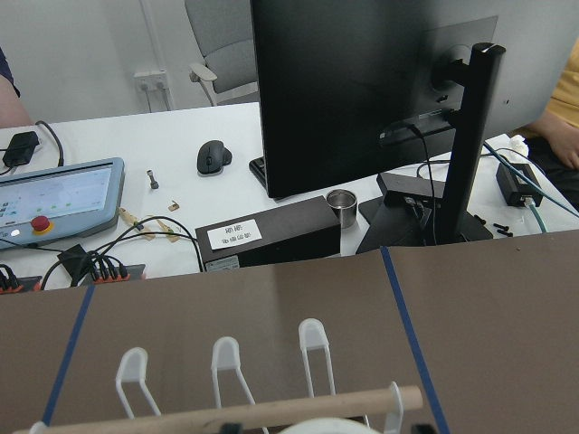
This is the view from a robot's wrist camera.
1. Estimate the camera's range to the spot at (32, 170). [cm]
96.8
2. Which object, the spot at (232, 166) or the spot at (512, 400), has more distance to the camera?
spot at (232, 166)
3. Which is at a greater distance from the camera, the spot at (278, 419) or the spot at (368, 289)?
spot at (368, 289)
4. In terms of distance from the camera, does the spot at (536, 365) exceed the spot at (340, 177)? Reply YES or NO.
NO
